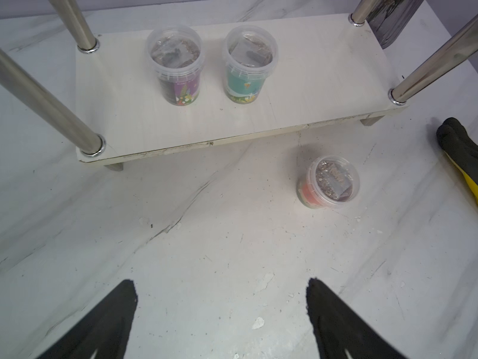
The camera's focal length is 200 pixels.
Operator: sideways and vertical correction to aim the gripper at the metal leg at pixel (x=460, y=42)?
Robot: Move 279 millimetres to the right and 112 millimetres up.
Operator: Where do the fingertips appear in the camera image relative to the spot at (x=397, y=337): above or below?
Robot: In the camera image, the fingertips are above the spot at (x=397, y=337).
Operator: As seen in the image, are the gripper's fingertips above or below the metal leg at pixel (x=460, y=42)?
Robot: In the image, the gripper's fingertips are below the metal leg at pixel (x=460, y=42).
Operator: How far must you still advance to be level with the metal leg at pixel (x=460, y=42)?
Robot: 216 millimetres.
